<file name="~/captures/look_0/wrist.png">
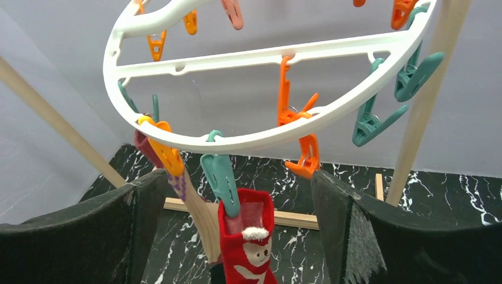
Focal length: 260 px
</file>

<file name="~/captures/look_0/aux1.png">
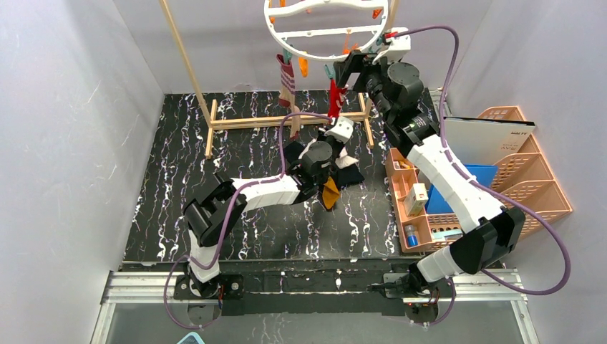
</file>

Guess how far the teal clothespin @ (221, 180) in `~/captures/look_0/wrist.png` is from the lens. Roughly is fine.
0.21 metres
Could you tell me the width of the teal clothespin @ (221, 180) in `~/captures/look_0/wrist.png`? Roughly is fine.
0.02 metres
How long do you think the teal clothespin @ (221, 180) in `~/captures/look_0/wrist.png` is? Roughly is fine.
0.06 metres
